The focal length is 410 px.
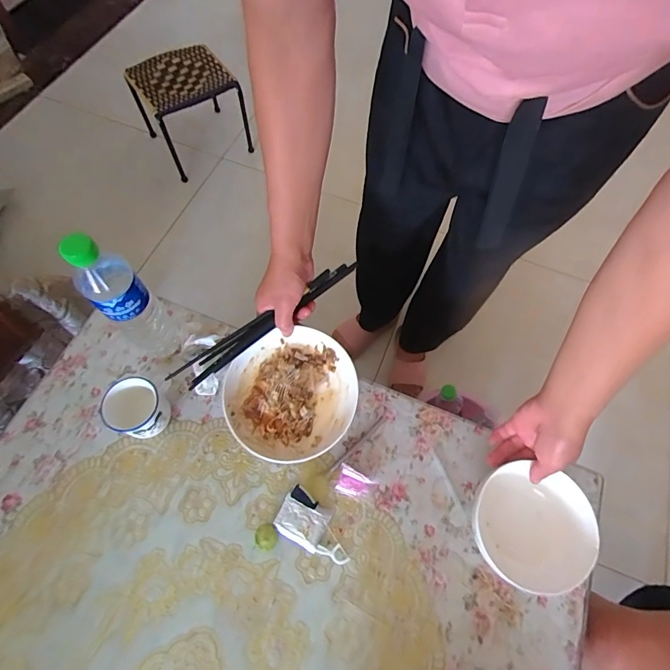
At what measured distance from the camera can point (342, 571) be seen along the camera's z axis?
513mm

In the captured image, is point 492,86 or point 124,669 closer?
point 492,86

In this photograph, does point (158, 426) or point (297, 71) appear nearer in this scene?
point (297, 71)

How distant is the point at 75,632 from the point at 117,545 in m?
0.095

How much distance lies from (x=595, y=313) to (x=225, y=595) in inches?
20.48

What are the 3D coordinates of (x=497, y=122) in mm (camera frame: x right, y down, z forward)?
(192, -251, 479)

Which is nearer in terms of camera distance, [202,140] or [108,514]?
[108,514]

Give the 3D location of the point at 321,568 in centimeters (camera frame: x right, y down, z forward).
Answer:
(-1.7, 29.6, 51.5)

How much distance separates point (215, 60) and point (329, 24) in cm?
125.6

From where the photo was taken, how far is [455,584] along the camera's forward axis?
51.1 centimetres

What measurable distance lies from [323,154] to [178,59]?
126.5 centimetres

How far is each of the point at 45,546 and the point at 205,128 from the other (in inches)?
63.44

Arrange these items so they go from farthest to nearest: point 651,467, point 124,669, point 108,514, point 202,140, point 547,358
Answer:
point 202,140, point 651,467, point 547,358, point 108,514, point 124,669

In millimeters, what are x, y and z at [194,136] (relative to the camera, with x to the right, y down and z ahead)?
(-560, -791, 1616)

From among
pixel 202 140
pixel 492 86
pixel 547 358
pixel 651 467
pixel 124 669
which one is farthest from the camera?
pixel 202 140

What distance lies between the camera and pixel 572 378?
418 millimetres

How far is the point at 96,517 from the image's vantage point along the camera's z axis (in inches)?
20.65

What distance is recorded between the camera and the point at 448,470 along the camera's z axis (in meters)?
0.567

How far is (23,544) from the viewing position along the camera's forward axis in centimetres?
51.4

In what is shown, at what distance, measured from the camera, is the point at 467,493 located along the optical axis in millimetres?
556

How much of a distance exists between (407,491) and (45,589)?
46.7 cm

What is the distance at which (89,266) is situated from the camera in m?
0.420

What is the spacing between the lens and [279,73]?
1.242 ft
